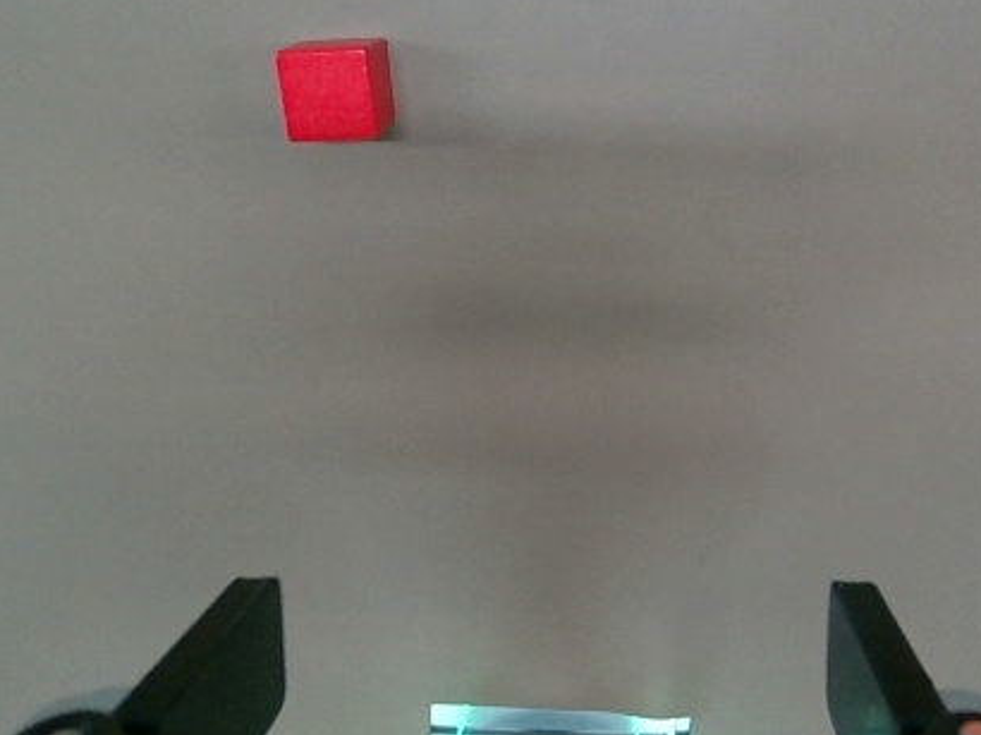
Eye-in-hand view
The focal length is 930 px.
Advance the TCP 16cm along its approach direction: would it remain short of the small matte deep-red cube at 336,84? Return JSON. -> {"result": true}
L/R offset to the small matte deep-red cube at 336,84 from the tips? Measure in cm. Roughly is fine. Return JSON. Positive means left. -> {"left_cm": 14}
